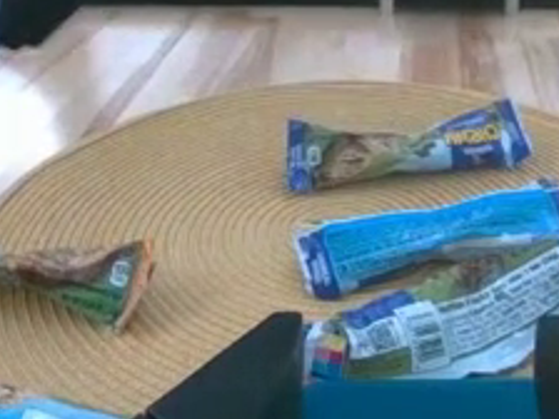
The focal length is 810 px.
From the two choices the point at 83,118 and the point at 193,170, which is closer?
the point at 193,170

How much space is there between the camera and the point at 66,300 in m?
0.353

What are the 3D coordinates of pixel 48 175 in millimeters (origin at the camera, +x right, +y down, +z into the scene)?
(-127, -19, 461)

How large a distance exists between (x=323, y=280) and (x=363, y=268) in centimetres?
1.8

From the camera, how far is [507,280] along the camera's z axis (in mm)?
308

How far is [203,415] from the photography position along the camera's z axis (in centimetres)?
7.5

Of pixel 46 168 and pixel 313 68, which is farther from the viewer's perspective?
pixel 313 68

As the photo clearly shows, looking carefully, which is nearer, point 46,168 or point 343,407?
point 343,407

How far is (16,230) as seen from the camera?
1.354 ft

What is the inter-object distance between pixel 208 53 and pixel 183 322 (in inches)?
13.12

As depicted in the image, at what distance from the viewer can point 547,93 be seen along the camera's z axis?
0.533 meters

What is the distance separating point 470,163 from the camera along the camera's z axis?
439 millimetres

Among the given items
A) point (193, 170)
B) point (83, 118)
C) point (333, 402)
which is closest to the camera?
point (333, 402)

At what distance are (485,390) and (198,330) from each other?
0.152 m

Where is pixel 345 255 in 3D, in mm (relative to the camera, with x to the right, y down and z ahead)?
(29, 20, 347)

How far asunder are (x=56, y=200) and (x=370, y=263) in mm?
182

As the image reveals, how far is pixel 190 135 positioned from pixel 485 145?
17.7 centimetres

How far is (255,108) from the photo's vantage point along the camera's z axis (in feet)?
1.719

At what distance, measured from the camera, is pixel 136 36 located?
0.680 meters

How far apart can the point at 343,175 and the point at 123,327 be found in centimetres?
14.4

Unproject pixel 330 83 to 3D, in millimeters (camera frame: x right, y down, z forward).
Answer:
(36, -87, 554)

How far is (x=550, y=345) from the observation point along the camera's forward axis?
0.097m

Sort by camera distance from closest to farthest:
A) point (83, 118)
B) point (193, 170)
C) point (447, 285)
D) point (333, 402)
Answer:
point (333, 402) → point (447, 285) → point (193, 170) → point (83, 118)
